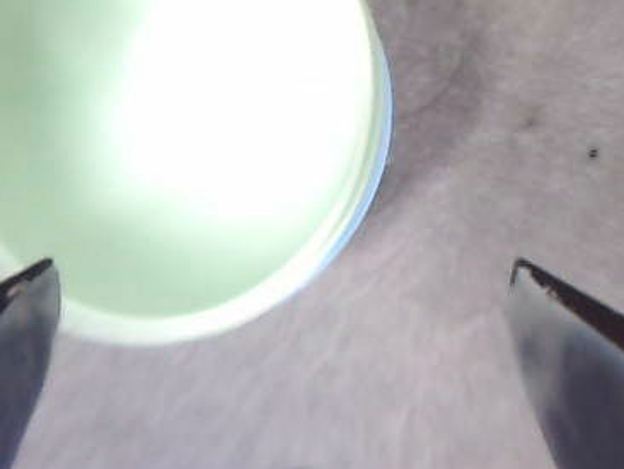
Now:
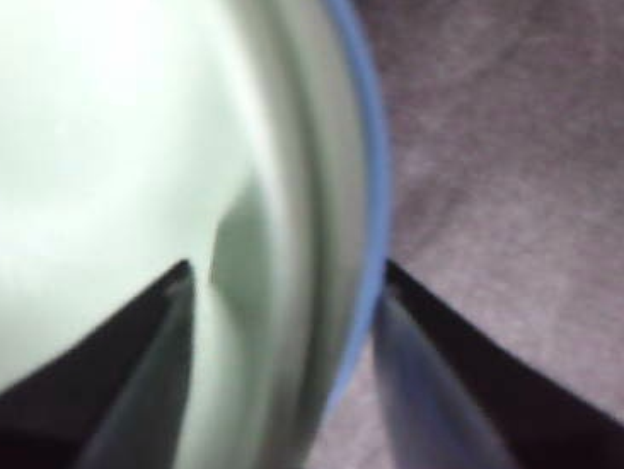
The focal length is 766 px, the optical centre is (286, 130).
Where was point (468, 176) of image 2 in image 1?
[412, 166]
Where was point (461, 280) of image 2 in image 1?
[404, 228]
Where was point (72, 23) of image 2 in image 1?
[202, 51]
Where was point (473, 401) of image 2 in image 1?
on the gripper
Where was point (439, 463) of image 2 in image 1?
on the gripper
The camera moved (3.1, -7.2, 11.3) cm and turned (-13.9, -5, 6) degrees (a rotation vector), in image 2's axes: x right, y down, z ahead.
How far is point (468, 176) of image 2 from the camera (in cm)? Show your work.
In image 1: (412, 166)
Lens distortion: small
With the camera's turn undone = (412, 166) rotated by (13.9, 5, -6) degrees = (479, -40)
Disparity in y = -40 − 176 = -216 px
Pixels from centre = -40 − 130 = -170 px
Depth = (focal length × move down − pixels from centre × move ahead) ÷ disparity = (766 × (-7.2) − (-170) × 11.3) ÷ (-216) = (-5515.2 − (-1921)) ÷ (-216) = -3594.2 ÷ (-216) = 16.6 cm
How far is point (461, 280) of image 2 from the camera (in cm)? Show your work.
In image 1: (404, 228)
Lens distortion: small
With the camera's turn undone = (404, 228) rotated by (13.9, 5, -6) degrees = (474, 25)
Disparity in y = 25 − 280 = -255 px
Pixels from centre = 25 − 130 = -105 px
Depth = (focal length × move down − pixels from centre × move ahead) ÷ disparity = (766 × (-7.2) − (-105) × 11.3) ÷ (-255) = (-5515.2 − (-1186.5)) ÷ (-255) = -4328.7 ÷ (-255) = 17.0 cm
